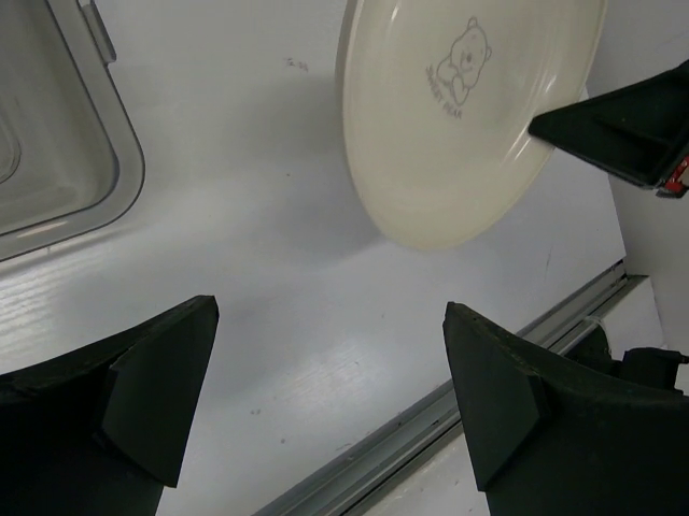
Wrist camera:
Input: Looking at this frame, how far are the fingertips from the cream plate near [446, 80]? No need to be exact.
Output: around 149 mm
